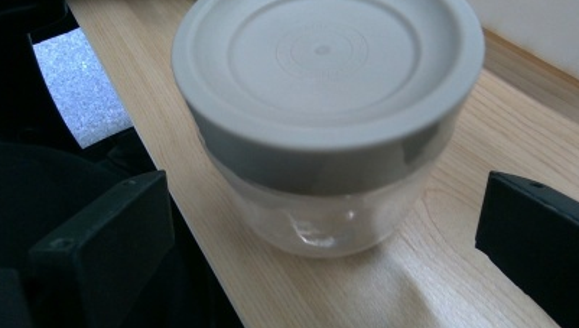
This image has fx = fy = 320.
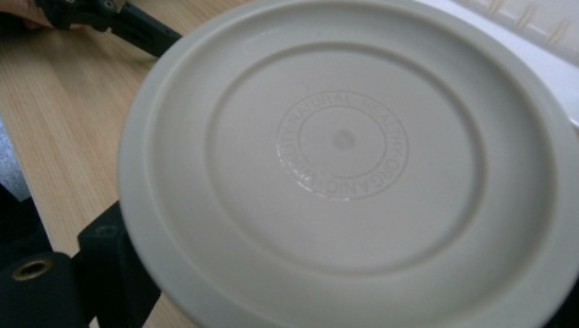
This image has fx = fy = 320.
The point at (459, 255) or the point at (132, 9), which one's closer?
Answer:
point at (459, 255)
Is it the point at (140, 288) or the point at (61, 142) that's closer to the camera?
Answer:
point at (140, 288)
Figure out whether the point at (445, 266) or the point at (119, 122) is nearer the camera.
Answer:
point at (445, 266)
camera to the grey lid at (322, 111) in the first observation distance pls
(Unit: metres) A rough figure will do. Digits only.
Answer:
0.07
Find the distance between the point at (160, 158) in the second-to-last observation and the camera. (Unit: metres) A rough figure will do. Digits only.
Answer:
0.17
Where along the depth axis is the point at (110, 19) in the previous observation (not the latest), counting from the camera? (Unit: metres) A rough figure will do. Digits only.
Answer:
0.25
